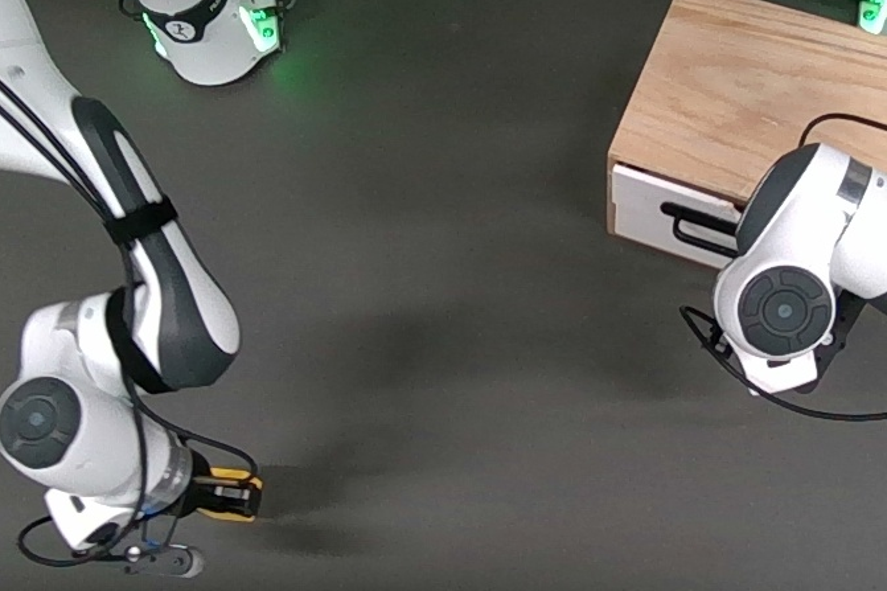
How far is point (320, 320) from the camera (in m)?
1.131
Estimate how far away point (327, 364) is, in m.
1.111
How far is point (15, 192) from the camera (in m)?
1.218
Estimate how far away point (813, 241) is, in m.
0.639
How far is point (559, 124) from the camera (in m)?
1.210
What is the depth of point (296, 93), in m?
1.260
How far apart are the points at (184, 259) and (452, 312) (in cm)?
44.0
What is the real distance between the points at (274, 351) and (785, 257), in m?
0.723
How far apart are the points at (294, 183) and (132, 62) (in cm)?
33.8
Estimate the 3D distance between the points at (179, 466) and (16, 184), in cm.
68.5
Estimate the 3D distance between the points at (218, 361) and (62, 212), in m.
0.640
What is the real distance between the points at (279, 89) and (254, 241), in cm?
24.8
